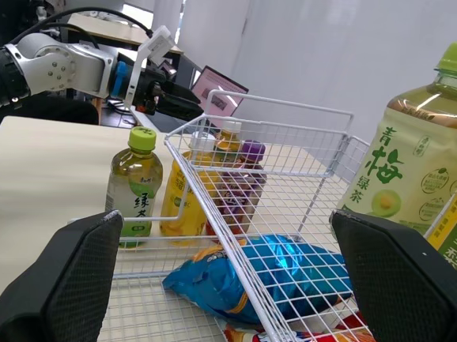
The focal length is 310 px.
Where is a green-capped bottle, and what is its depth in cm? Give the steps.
Location: (136, 175)
Edge pixels: (126, 236), (144, 127)
Span in the image = √((144 − 126)² + (236 − 127)²) = 110 px
Physical span ≈ 13.1 cm
Depth = focal length × physical span ÷ span in the image = 310 × 13.1 ÷ 110 = 36.9 cm
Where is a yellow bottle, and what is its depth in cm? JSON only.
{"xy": [190, 224], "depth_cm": 39.2}
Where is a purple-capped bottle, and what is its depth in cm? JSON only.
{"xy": [239, 187], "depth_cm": 38.1}
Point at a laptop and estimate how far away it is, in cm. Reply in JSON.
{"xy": [208, 77], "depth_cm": 127.7}
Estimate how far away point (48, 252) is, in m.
0.068
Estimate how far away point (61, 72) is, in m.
0.373
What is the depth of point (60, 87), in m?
0.387
